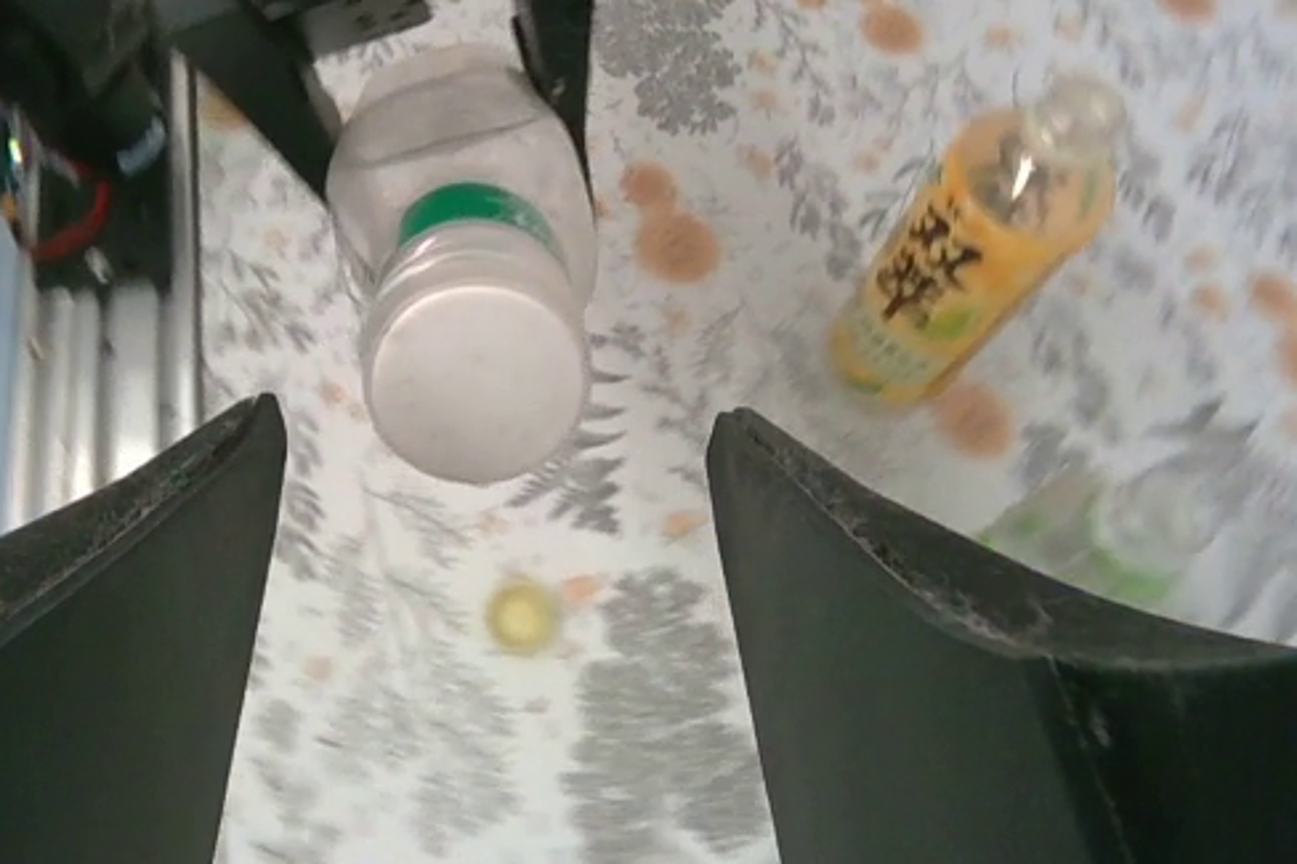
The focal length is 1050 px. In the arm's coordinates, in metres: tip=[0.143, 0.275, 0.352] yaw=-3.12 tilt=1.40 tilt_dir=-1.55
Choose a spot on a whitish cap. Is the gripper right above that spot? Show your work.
Whitish cap: pixel (477, 386)
Spot straight below the gripper: (477, 746)
Error right in the picture ≈ -0.003 m
Error up in the picture ≈ 0.017 m
Picture right, in the arm's axes = (cos(yaw), sin(yaw)) = (cos(-3.12), sin(-3.12)) = (-1.000, -0.022)
Picture up, in the arm's axes = (-sin(yaw), cos(yaw)) = (0.022, -1.000)
Move = error right × picture right + error up × picture up = -0.003 × (-1.000, -0.022) + 0.017 × (0.022, -1.000) = (0.003, -0.017) m
New position = tip + move = (0.143, 0.275) + (0.003, -0.017) = (0.146, 0.258) m
Length of the move = √(0.003² + (-0.017)²) = 0.017 m
Lined up (within 0.02 m)? 0.017 < 0.02, so yes
